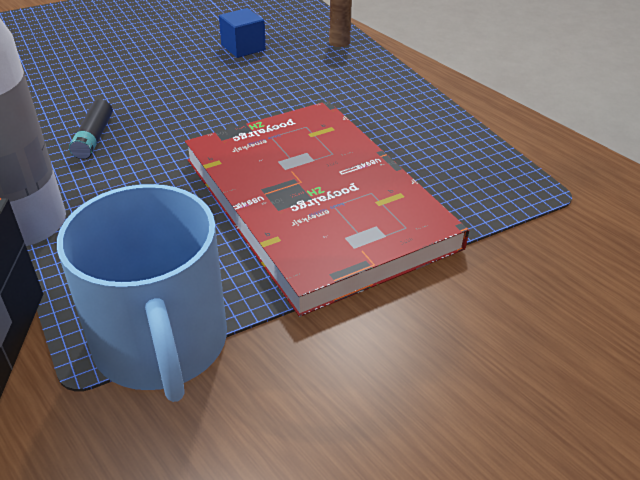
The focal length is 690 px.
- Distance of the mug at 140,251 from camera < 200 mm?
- nope
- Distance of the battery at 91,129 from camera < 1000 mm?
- yep
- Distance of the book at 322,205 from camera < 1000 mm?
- yep
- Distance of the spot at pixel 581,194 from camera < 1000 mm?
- yep
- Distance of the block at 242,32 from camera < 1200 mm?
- yep
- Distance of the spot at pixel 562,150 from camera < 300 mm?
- nope
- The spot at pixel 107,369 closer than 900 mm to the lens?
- yep
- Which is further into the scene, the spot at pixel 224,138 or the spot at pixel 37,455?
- For the spot at pixel 224,138 versus the spot at pixel 37,455, the deeper object is the spot at pixel 224,138.
